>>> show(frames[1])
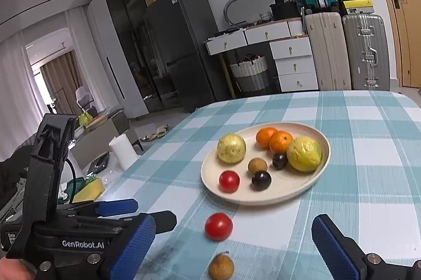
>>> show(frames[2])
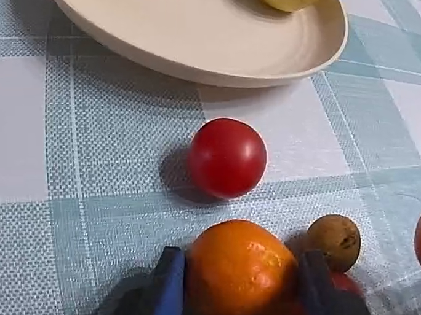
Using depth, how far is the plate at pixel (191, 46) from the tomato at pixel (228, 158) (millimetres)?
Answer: 96 mm
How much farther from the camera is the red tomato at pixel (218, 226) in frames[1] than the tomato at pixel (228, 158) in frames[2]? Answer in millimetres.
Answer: 60 mm
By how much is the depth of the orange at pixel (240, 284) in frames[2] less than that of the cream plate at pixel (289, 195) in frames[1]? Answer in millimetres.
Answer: 112 mm
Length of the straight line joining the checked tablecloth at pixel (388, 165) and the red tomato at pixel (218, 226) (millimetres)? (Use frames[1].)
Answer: 258 mm
